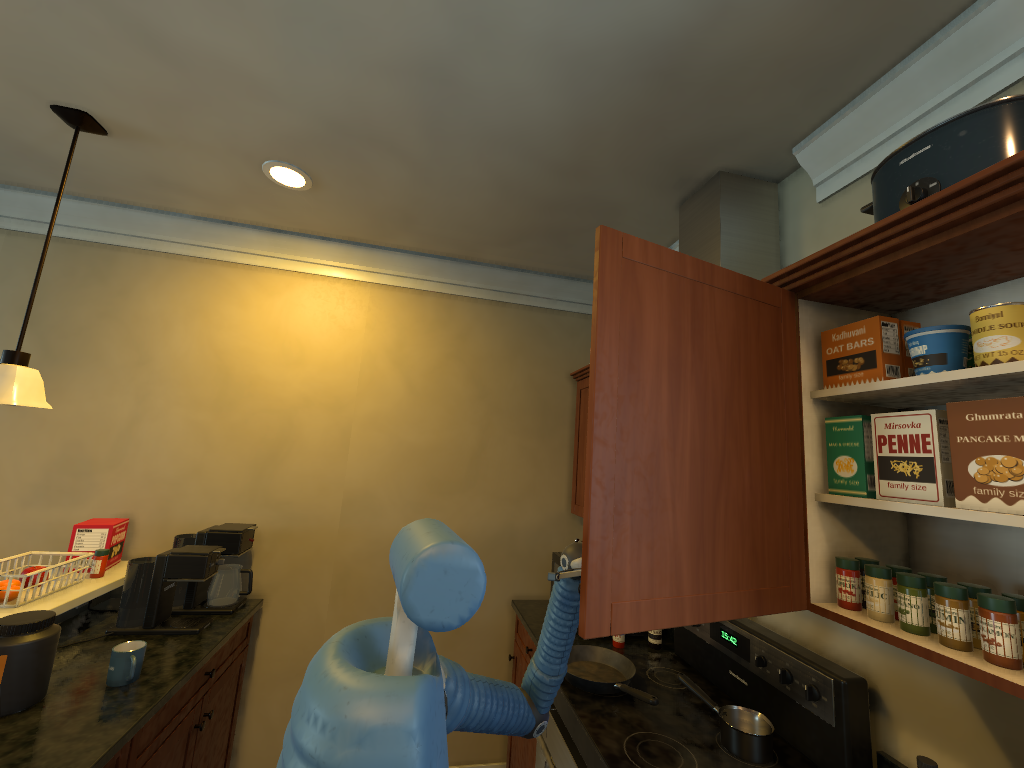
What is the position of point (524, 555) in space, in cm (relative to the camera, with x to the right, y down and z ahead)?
(6.9, 94.1, 235.0)

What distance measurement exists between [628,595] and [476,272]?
2016mm

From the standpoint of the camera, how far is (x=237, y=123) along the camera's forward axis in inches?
58.88

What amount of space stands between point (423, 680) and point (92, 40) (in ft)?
6.074

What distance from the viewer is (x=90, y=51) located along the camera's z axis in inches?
49.22

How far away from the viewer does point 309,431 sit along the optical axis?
2.209 meters

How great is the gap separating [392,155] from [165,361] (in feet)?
5.097

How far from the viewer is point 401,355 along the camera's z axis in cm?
236.7

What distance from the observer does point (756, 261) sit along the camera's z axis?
1.528 meters

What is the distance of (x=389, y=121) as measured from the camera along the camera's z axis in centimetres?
143.6

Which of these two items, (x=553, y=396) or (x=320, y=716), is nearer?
(x=320, y=716)

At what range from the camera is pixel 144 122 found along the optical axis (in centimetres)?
152.4

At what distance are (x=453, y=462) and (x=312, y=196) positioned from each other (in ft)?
4.764

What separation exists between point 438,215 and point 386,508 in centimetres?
148.5

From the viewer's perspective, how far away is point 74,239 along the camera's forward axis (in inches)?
82.93

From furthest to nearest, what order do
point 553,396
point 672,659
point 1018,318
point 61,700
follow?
1. point 553,396
2. point 672,659
3. point 61,700
4. point 1018,318

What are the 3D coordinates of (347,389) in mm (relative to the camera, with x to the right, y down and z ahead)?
(-875, 29, 2280)

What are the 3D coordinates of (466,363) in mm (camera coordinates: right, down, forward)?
(-259, -117, 2438)

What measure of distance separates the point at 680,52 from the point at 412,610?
141.4 cm

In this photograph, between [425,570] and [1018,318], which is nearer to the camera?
[425,570]

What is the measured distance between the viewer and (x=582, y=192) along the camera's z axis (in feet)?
5.710

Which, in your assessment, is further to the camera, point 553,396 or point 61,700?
point 553,396

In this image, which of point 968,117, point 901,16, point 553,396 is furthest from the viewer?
point 553,396
